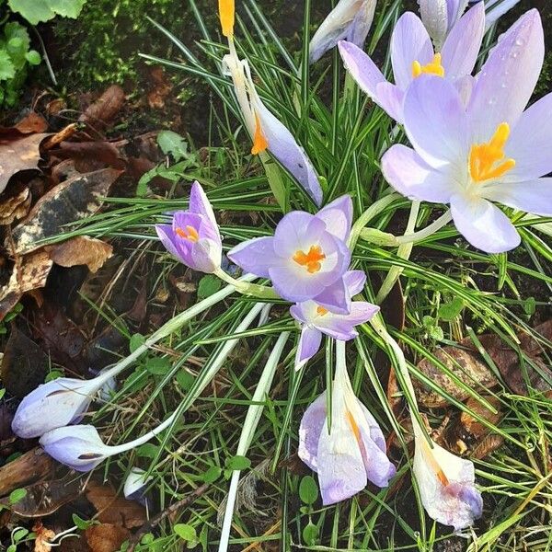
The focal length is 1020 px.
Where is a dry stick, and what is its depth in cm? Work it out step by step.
Location: (166, 514)
Endpoints: (127, 548), (208, 483)
Size in pixels = sqrt((208 - 127)**2 + (548 - 483)**2) = 104 px
Real size ~ 4.9 cm
Depth = focal length * real size / size in pixels = 1020 * 4.9 / 104 = 48.1 cm
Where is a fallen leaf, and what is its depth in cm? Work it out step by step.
Location: (63, 208)
Endpoints: (8, 247), (119, 170)
Size in pixels = sqrt((119 - 8)**2 + (247 - 170)**2) = 135 px
Real size ~ 6.9 cm
Depth = focal length * real size / size in pixels = 1020 * 6.9 / 135 = 52.1 cm
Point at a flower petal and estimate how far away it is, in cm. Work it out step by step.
Location: (507, 77)
Endpoints: (477, 142), (538, 13)
Size in pixels = sqrt((538 - 477)**2 + (142 - 13)**2) = 143 px
Real size ~ 4.8 cm
Depth = focal length * real size / size in pixels = 1020 * 4.8 / 143 = 34.2 cm
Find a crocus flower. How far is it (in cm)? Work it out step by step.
Location: (344, 441)
Endpoints: (337, 343), (351, 494)
Size in pixels = sqrt((351 - 337)**2 + (494 - 343)**2) = 152 px
Real size ~ 6.0 cm
Depth = focal length * real size / size in pixels = 1020 * 6.0 / 152 = 40.3 cm
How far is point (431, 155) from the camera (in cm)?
33.1
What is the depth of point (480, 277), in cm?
48.9
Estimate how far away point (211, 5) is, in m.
0.532
